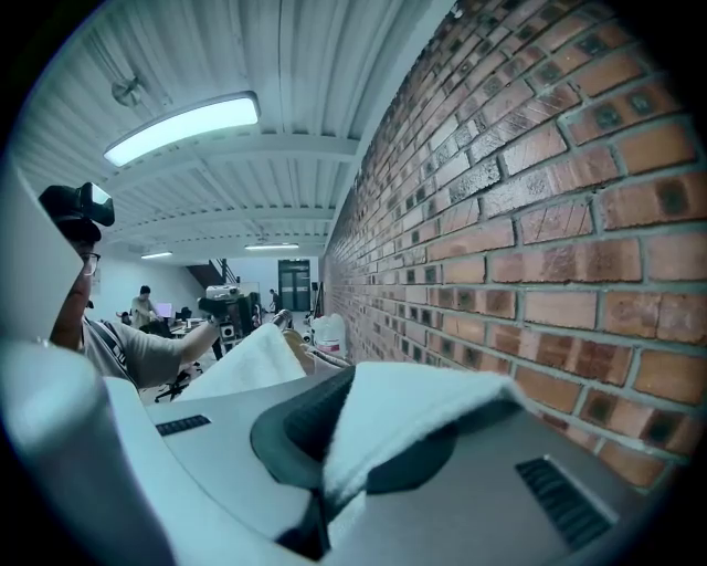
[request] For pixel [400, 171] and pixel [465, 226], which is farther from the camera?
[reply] Pixel [400, 171].
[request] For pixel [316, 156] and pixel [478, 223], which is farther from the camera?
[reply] Pixel [316, 156].
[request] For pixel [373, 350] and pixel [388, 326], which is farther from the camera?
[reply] Pixel [373, 350].
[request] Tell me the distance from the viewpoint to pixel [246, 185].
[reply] Roughly 169.5 cm.
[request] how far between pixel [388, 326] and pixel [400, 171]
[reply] Roughly 61.7 cm.
